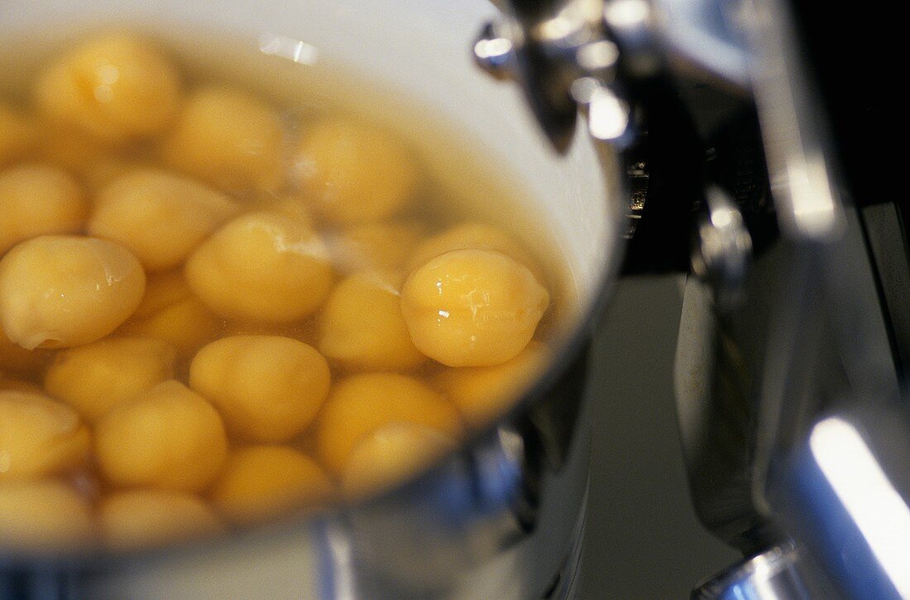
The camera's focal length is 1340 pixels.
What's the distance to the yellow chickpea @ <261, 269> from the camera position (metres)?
approximately 0.114 metres
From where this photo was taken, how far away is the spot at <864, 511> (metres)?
approximately 0.089 metres
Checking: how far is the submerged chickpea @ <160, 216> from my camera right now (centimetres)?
approximately 11.5 centimetres
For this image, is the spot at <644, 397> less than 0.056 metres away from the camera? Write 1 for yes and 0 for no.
0
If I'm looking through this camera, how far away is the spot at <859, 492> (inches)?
approximately 3.5 inches
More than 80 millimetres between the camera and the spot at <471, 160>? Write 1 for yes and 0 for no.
1
